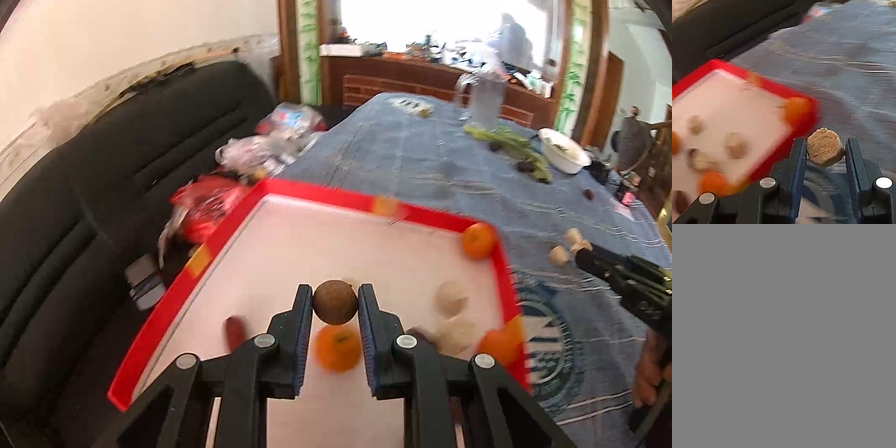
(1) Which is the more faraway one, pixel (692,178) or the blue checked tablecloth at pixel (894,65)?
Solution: blue checked tablecloth at pixel (894,65)
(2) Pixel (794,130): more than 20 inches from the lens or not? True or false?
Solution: false
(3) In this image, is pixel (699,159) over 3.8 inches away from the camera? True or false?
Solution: true
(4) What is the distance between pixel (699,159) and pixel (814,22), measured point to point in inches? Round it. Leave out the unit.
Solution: 16
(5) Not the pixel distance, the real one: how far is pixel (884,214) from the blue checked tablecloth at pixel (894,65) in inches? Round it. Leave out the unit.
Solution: 10
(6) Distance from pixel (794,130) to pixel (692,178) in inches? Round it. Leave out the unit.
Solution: 5
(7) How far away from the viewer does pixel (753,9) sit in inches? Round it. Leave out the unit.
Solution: 41
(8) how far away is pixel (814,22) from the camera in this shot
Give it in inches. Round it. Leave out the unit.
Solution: 18
